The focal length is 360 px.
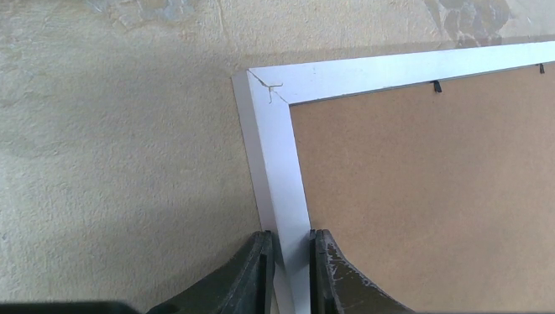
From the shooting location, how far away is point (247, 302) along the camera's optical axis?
3.04 inches

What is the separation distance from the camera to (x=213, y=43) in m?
0.143

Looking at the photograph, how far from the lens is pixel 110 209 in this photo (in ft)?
0.408

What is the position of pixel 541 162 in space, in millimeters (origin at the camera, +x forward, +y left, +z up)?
(265, -209, -4)

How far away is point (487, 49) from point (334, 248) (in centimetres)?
18.3

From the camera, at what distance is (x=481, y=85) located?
0.721 ft

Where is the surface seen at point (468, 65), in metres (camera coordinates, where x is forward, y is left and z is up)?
(0.211, -0.116, 0.055)

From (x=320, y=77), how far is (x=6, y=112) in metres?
0.107

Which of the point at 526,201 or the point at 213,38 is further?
the point at 526,201

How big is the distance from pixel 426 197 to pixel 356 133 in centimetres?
6.3

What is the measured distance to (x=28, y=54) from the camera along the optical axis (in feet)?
0.378

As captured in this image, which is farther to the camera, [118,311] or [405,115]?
[405,115]

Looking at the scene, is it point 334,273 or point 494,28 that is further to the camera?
point 494,28

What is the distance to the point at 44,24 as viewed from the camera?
117 millimetres

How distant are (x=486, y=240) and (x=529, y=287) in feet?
0.267

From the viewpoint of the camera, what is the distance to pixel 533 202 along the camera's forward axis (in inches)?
10.25

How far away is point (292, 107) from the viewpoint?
0.493 ft

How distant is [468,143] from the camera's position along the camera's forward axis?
213mm

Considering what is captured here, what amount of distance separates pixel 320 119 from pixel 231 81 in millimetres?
40

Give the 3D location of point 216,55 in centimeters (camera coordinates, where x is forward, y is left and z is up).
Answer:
(14.3, 2.3, 3.8)

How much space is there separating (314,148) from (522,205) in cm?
19.7

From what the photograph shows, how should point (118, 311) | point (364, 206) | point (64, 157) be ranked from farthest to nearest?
point (364, 206) > point (64, 157) > point (118, 311)

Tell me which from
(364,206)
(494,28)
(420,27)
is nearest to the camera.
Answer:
(364,206)
